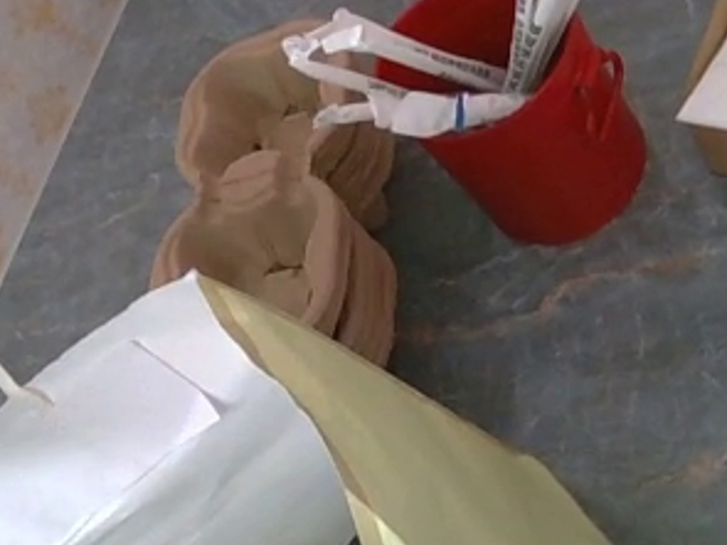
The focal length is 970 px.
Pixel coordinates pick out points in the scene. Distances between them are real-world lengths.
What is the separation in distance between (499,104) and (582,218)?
5.00 inches

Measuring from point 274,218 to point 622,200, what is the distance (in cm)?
17.4

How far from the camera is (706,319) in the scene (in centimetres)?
45.0

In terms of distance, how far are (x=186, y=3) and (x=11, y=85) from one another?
18.1cm

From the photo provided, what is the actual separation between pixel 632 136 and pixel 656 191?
33 mm

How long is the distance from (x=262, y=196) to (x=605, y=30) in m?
0.22

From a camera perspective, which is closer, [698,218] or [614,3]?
[698,218]

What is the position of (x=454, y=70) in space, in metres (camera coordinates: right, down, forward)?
(0.040, -0.089, 0.426)

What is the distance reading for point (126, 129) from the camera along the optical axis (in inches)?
28.97

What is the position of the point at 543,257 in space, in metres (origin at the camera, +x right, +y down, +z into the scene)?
(0.093, -0.008, 0.507)

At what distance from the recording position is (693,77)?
0.44m

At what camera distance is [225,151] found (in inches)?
21.15

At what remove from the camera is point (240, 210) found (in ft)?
1.59

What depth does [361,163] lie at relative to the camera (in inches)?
19.89

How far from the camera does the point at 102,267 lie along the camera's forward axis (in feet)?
2.26

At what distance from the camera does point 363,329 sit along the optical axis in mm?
452

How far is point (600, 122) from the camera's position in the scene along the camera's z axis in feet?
1.44

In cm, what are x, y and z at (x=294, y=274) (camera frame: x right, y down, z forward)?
(-3.6, 0.1, 49.5)

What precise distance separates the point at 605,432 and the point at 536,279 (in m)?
0.09

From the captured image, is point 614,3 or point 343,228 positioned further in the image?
point 614,3
